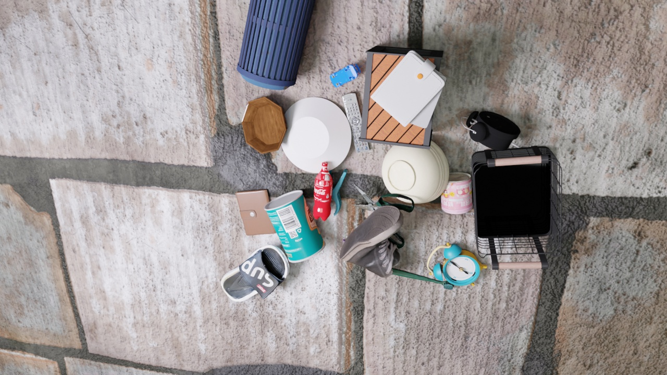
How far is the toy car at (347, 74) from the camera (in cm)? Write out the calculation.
Edges: (331, 82), (359, 67)
True span across the line of sight ≈ 7.0 cm
Span in the image = √((359 − 331)² + (82 − 67)²) = 32 px
Focal length ≈ 480 px
Distance from the camera = focal length × true span ÷ span in the image = 480 × 7.0 ÷ 32 = 105.0 cm
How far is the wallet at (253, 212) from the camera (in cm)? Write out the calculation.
Edges: (251, 190), (258, 234)
True span across the line of sight ≈ 11.4 cm
Span in the image = √((258 − 251)² + (234 − 190)²) = 45 px
Distance from the camera = focal length × true span ÷ span in the image = 480 × 11.4 ÷ 45 = 121.6 cm
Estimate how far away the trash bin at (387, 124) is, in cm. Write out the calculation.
Edges: (405, 47), (397, 145)
True span across the line of sight ≈ 19.7 cm
Span in the image = √((405 − 397)² + (145 − 47)²) = 98 px
Distance from the camera = focal length × true span ÷ span in the image = 480 × 19.7 ÷ 98 = 96.5 cm
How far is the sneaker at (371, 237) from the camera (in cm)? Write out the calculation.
Edges: (392, 206), (365, 268)
True span across the line of sight ≈ 15.4 cm
Span in the image = √((392 − 365)² + (268 − 206)²) = 68 px
Distance from the camera = focal length × true span ÷ span in the image = 480 × 15.4 ÷ 68 = 108.7 cm
